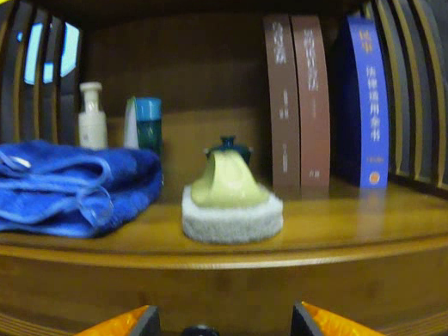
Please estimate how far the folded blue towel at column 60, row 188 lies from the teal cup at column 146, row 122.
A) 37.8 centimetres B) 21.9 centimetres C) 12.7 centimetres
B)
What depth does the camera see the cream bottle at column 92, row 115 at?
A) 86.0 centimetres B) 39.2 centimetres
B)
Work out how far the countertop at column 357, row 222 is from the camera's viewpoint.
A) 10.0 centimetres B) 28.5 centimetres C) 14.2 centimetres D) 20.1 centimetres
D)
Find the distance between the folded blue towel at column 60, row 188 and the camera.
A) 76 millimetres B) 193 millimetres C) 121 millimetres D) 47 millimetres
B)
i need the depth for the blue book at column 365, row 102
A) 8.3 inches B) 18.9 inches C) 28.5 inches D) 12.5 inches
D)
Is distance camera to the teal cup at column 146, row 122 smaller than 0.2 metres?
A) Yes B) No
B)
